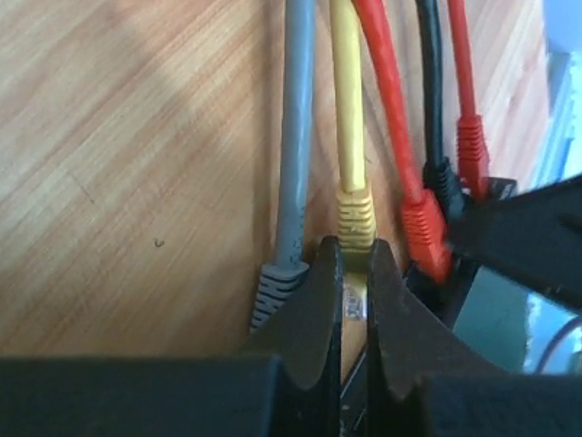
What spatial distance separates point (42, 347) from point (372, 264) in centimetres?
6.8

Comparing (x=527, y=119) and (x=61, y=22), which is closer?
(x=61, y=22)

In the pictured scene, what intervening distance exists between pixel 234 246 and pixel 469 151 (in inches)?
4.33

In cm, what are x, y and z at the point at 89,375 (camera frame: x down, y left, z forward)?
(0.9, 1.2, 3.6)

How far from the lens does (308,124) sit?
11.7 centimetres

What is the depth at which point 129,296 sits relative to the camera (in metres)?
0.102

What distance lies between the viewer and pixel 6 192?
0.266 feet

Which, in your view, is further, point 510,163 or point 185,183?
point 510,163

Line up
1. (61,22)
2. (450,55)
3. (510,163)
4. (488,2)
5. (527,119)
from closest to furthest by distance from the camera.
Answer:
(61,22), (450,55), (488,2), (510,163), (527,119)

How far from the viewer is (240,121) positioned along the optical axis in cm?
11.7

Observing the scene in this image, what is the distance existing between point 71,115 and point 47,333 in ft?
0.107

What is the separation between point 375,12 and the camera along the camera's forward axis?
0.115 meters

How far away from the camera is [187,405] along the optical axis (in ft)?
0.112

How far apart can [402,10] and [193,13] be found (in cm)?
8.9

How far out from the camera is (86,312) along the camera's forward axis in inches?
3.75

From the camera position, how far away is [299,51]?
0.366 ft

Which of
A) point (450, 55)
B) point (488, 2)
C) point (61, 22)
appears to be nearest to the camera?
point (61, 22)

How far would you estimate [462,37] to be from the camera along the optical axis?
0.596ft

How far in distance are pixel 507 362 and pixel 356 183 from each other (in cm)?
15.6

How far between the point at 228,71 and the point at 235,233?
0.033m

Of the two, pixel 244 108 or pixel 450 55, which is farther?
pixel 450 55

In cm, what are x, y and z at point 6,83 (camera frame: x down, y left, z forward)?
(-1.8, 3.7, 7.8)

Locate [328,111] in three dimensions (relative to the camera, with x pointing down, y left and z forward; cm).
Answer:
(-2.7, -1.0, 14.3)
